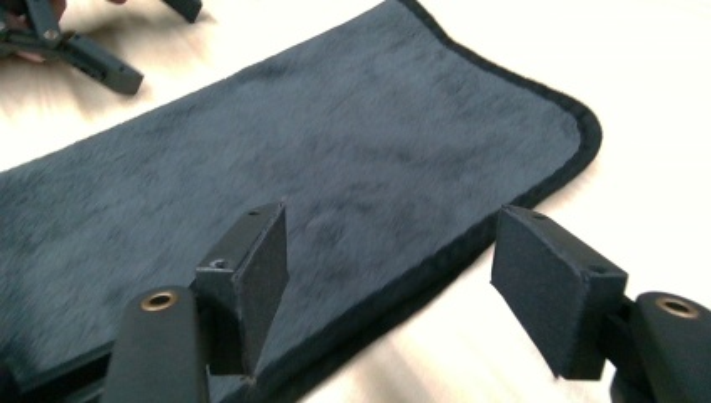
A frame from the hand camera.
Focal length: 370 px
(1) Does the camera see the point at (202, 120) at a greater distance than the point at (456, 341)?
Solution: yes
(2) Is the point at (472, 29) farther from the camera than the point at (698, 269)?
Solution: yes
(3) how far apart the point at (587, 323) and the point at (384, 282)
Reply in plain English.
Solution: Best guess: 9 centimeters.
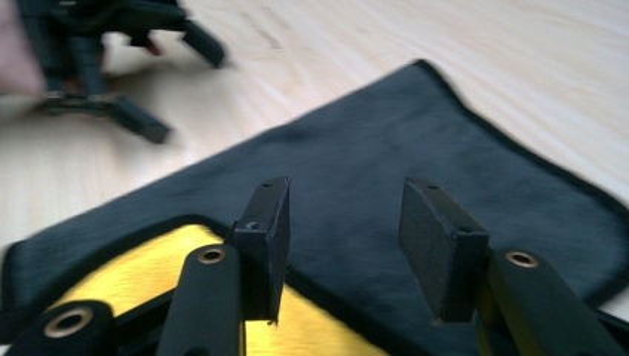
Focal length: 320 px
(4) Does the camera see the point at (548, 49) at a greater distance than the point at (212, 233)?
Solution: yes
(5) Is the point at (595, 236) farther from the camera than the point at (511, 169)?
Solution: no
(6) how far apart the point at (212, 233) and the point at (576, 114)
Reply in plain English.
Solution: Best guess: 26 centimeters.
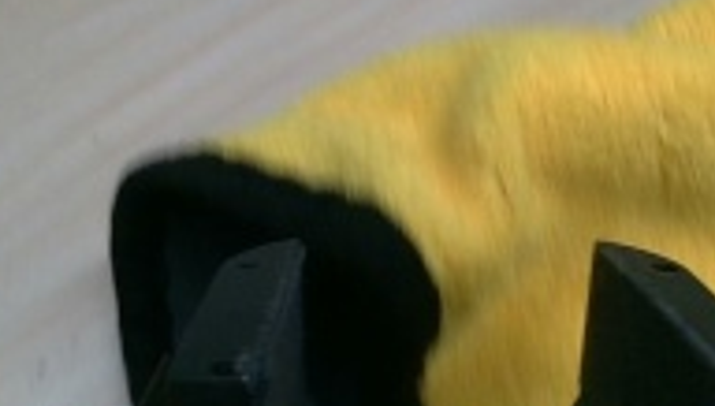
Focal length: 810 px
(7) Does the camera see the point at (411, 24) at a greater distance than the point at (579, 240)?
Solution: yes
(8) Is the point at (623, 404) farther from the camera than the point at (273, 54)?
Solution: no
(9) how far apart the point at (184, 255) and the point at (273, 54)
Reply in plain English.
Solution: Best guess: 8 centimeters.
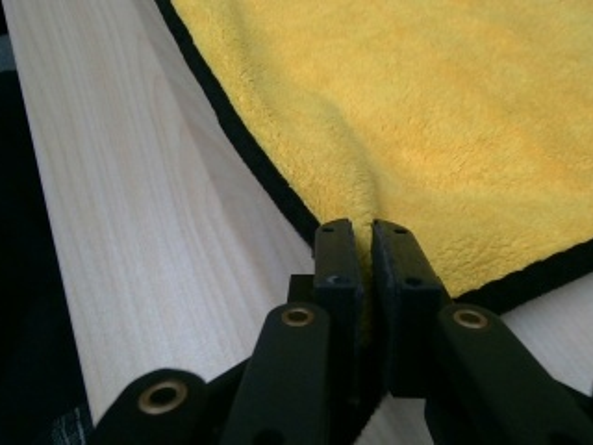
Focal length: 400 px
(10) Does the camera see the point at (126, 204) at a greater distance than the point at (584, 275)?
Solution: yes
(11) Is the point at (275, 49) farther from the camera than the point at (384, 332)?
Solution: yes
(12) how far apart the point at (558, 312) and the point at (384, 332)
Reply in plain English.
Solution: Best guess: 9 centimeters.
